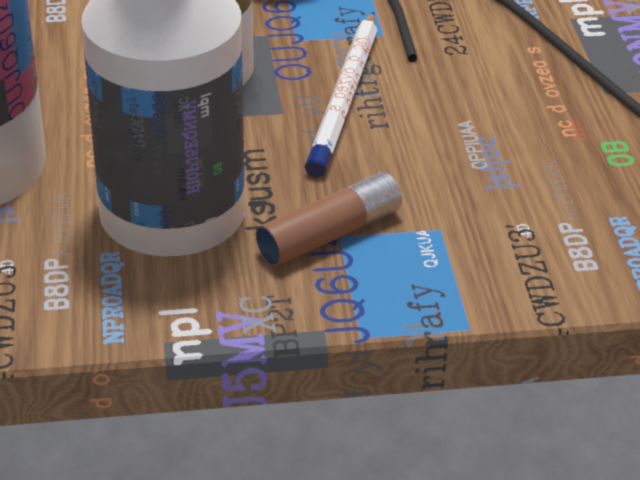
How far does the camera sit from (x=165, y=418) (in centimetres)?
179.5

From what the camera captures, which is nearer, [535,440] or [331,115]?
[331,115]

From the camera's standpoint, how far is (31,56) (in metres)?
0.68

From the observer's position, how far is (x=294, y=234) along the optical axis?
26.06 inches

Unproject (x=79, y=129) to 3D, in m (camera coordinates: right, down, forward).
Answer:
(-0.112, -0.051, 0.744)

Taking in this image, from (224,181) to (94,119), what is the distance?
0.06 meters

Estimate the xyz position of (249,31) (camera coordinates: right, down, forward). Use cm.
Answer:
(-3.4, -10.0, 76.3)

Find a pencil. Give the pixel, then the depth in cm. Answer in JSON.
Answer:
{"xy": [341, 99], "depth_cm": 74.9}

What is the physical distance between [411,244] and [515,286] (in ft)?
0.16

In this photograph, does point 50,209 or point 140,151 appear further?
point 50,209

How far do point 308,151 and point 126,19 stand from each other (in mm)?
146

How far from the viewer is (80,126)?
0.75 metres

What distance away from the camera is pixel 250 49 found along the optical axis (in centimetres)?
77.1

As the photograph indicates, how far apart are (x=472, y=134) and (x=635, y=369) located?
0.15m

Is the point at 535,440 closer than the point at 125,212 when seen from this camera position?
No

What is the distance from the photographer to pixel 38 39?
2.634ft

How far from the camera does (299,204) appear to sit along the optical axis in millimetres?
703

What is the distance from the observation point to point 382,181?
2.252ft
